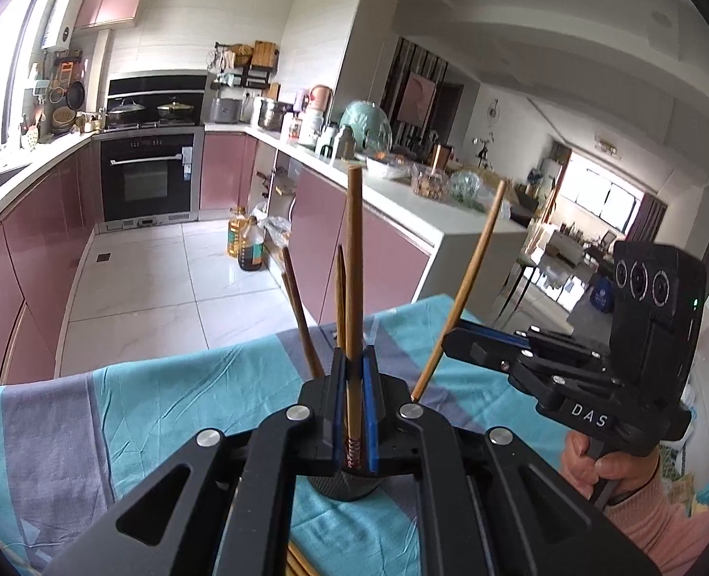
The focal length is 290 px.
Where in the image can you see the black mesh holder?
(349, 489)

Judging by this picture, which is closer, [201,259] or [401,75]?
[201,259]

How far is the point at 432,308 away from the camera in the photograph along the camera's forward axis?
0.530 meters

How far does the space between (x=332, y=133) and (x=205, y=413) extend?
128.9cm

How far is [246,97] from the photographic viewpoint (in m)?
2.031

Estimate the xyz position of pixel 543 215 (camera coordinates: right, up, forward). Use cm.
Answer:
(401.6, 151.9, 511.2)

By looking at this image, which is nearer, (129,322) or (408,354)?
(408,354)

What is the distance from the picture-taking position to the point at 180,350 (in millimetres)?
1102

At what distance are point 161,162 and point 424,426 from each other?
224.9 centimetres

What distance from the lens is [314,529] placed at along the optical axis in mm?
192

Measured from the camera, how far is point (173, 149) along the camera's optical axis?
1582 mm

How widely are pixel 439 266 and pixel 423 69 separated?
11.174 ft

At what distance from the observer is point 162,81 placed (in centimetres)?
144.8

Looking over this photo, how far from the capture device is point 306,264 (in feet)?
4.334

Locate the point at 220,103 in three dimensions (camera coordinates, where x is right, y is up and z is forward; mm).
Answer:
(-1005, 1375, 1691)

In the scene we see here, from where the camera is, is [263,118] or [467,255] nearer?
[467,255]

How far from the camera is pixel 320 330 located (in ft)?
1.299

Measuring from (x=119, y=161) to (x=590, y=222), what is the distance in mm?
6744
